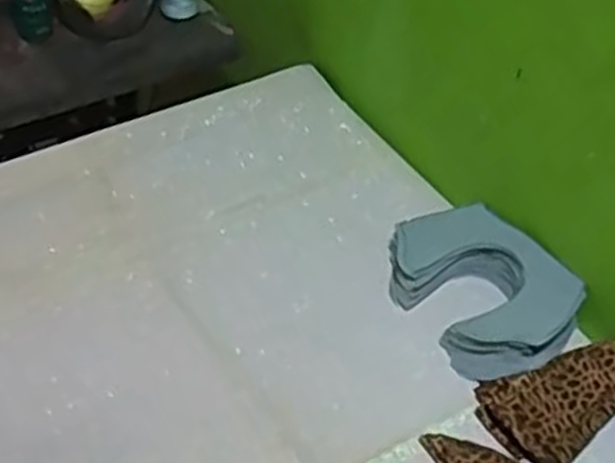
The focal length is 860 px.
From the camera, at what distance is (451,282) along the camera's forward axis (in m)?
0.761

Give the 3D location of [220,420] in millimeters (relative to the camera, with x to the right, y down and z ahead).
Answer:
(-68, 145, 663)

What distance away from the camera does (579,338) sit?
0.748 metres

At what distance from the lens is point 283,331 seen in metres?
0.726

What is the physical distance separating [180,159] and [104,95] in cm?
17.3

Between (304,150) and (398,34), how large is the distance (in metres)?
0.146

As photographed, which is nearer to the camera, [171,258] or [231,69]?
[171,258]

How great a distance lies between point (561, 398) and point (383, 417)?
0.133 m

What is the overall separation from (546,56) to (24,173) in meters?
0.475

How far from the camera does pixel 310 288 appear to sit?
75.6 centimetres

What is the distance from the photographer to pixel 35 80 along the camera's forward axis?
3.004 feet

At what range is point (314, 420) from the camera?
26.42 inches

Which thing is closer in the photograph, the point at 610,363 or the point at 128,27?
the point at 610,363

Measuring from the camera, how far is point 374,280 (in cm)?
76.6

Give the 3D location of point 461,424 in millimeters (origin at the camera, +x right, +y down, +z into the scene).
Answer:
(118, 149, 688)

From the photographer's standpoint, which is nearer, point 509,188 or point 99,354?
point 99,354

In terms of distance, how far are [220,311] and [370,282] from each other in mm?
135

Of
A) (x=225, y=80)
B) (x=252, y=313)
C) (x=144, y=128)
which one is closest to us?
(x=252, y=313)

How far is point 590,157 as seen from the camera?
66.9 centimetres

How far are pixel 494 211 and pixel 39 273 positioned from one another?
40.6 centimetres

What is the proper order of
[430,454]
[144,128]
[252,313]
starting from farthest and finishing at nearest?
[144,128] → [252,313] → [430,454]

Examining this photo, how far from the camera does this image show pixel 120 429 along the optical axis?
2.123ft

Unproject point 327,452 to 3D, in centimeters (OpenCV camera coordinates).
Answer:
(1.3, 16.4, 65.3)
